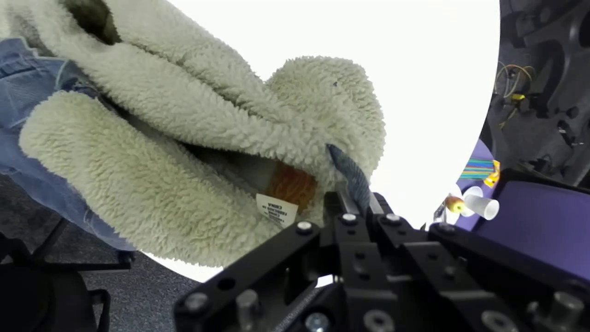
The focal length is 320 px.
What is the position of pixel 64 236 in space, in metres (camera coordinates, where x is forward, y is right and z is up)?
(1.319, -0.942, -0.297)

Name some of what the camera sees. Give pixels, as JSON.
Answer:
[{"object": "jersey", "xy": [203, 117]}]

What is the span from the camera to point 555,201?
1254 millimetres

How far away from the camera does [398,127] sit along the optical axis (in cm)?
87.7

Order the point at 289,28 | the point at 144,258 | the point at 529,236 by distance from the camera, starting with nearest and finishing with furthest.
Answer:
1. the point at 289,28
2. the point at 529,236
3. the point at 144,258

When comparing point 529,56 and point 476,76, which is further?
point 529,56

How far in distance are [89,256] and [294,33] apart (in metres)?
1.31

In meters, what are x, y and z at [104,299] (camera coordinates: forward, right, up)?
(1.089, -0.639, -0.464)

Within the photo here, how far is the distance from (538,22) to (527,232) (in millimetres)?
1368

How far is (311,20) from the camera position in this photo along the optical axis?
699 mm

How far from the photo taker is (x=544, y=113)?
2188 mm

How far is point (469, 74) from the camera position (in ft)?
3.03

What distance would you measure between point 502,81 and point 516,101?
20.7cm

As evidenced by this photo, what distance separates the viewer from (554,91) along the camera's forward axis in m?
2.15

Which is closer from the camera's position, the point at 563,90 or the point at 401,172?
the point at 401,172

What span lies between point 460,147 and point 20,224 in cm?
163.9

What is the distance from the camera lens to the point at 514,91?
2024 millimetres

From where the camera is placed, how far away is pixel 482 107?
3.231ft
